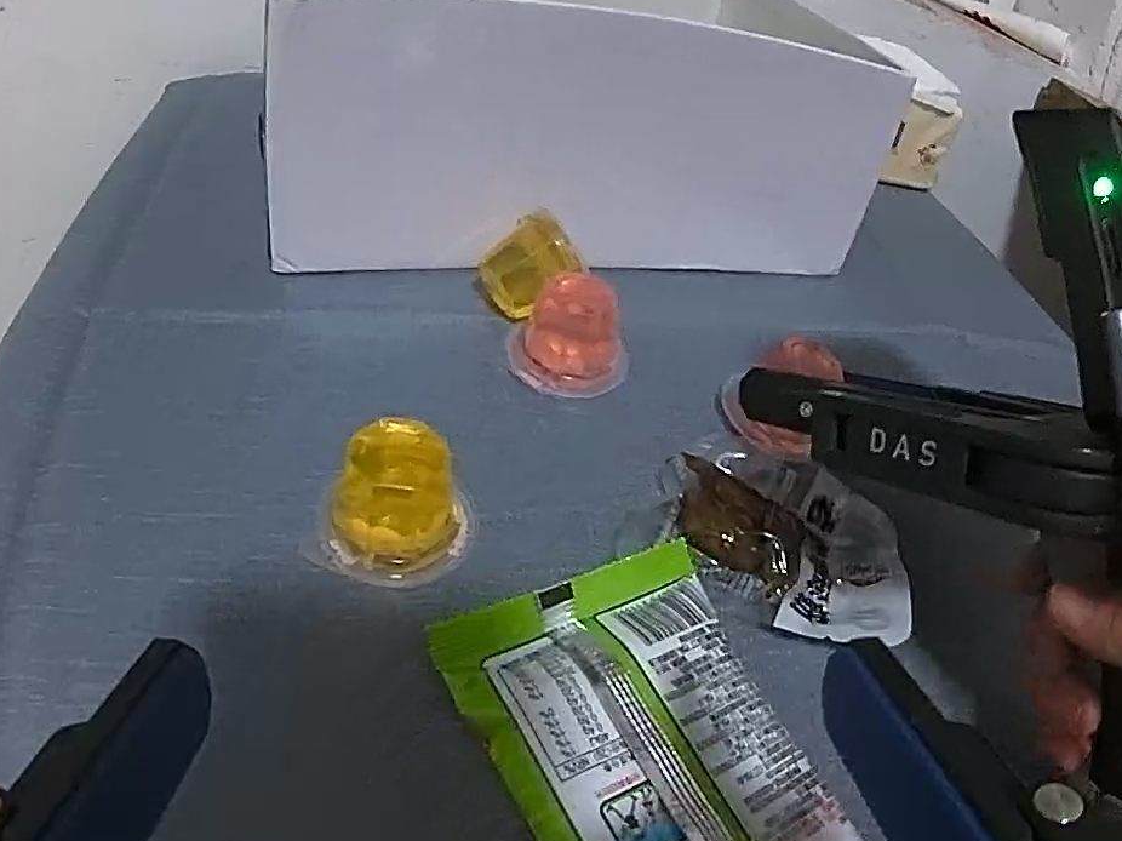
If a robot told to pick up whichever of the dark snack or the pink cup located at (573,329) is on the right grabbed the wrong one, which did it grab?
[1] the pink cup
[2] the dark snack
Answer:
1
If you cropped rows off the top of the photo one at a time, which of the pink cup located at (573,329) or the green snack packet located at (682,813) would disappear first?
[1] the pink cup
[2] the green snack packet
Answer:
1
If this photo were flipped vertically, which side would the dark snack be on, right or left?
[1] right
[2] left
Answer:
1
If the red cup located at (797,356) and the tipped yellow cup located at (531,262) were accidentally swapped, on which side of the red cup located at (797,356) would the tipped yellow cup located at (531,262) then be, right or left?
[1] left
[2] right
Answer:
2
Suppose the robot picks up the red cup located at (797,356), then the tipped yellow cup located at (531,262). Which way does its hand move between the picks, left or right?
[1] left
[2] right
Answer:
1
